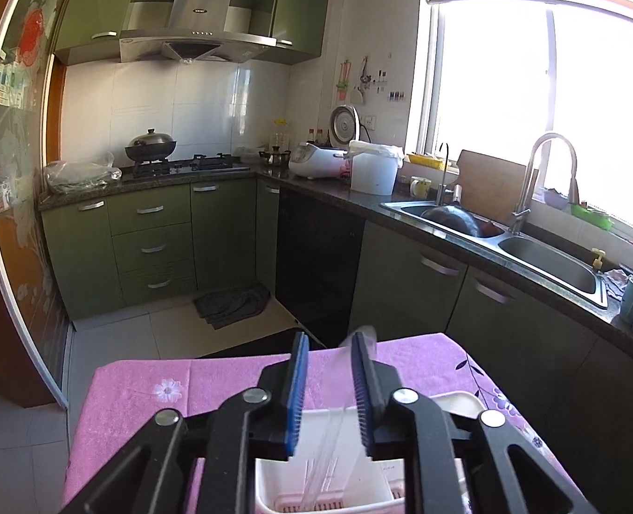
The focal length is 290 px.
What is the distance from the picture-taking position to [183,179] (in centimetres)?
136.2

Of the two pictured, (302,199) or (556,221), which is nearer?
(556,221)

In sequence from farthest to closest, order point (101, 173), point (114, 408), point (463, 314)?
point (101, 173), point (463, 314), point (114, 408)

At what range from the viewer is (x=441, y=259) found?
29.33 inches

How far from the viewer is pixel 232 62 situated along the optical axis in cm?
168.8

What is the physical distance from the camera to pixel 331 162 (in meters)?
1.35

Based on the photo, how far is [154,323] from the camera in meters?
1.46

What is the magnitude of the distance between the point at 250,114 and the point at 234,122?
0.14 meters

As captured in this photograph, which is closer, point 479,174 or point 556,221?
point 556,221

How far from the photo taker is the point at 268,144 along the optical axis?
2.12 m

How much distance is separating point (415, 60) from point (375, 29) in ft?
1.34

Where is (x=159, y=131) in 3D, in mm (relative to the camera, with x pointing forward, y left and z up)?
(1599, 1067, 861)

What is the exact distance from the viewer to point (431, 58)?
1236 millimetres

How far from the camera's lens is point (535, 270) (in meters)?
0.57

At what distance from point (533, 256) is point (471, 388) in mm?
758

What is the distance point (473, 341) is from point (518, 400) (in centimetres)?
22.7

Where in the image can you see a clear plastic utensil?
[331, 433]

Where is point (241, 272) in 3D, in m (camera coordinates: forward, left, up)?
(1.824, 0.487, -0.097)
